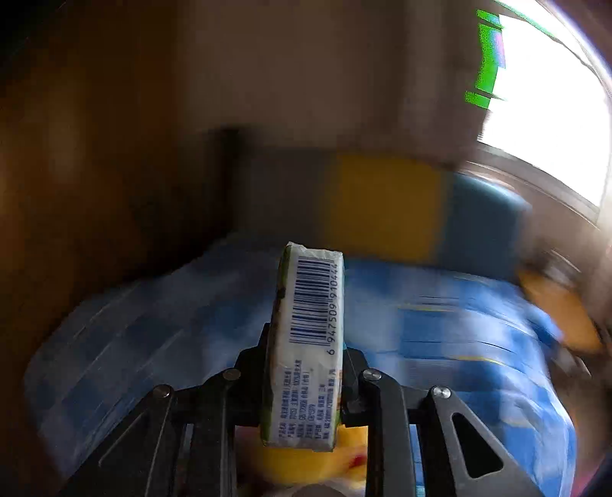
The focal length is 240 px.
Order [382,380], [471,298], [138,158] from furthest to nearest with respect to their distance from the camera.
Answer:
[138,158], [471,298], [382,380]

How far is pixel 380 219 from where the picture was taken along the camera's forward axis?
2.383 feet

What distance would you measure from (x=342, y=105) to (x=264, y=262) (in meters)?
0.684

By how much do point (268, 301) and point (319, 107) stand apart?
2.541ft

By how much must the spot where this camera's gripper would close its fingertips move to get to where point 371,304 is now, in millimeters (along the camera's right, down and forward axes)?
(190, 63, 473)

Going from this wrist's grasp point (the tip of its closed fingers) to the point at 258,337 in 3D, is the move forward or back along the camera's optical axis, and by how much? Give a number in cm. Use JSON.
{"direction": "forward", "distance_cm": 39.8}

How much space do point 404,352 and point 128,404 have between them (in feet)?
2.216

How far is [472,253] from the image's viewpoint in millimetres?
646

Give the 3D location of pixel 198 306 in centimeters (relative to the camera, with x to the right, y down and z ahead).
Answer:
(-28.6, 10.8, 61.2)

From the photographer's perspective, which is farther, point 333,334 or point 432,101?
point 432,101

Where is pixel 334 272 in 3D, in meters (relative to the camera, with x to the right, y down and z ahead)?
(0.014, 0.002, 0.096)

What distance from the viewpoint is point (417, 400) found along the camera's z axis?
6.7 centimetres

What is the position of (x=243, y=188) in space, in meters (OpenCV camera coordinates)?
(-0.218, -0.306, 0.854)

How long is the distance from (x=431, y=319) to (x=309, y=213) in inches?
20.48

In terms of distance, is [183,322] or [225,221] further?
[225,221]

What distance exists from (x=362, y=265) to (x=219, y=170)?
71.9 cm

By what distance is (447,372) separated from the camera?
1.405ft

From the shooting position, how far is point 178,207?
118.6cm

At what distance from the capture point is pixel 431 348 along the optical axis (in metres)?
0.492

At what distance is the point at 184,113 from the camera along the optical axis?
37.18 inches

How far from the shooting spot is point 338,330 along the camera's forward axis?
84 mm

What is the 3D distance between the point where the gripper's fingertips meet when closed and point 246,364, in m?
0.048

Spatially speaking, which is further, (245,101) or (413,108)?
(245,101)

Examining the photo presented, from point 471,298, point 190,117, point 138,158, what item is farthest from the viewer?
point 190,117

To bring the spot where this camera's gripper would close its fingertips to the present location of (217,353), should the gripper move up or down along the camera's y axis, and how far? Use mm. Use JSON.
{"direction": "down", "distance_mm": 162}

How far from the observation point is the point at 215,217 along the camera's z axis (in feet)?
3.352

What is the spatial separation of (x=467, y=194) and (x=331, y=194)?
474 millimetres
